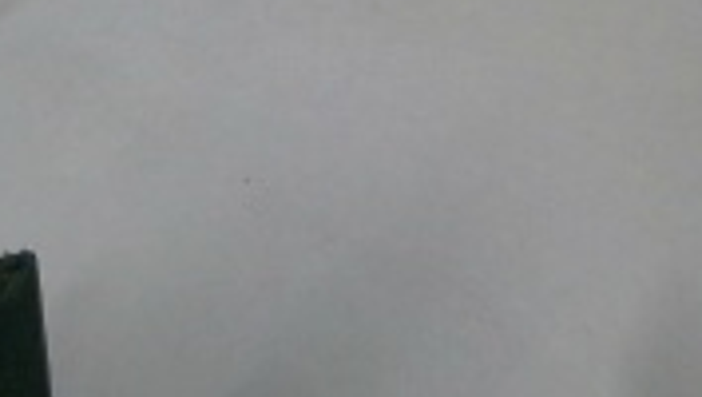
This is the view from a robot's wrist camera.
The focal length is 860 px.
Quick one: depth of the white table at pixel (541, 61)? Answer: The white table at pixel (541, 61) sits about 6.7 inches away.
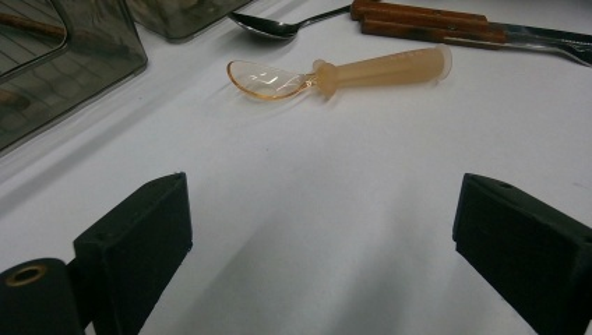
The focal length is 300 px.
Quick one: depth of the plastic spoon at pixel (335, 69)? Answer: The plastic spoon at pixel (335, 69) sits about 6.9 inches away.
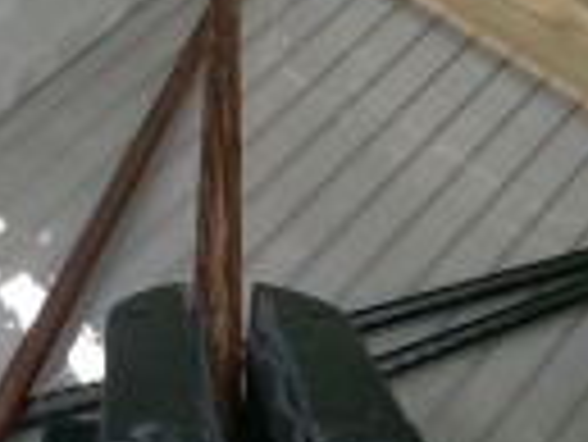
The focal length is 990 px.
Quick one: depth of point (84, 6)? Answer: Point (84, 6) sits about 9.4 inches away.
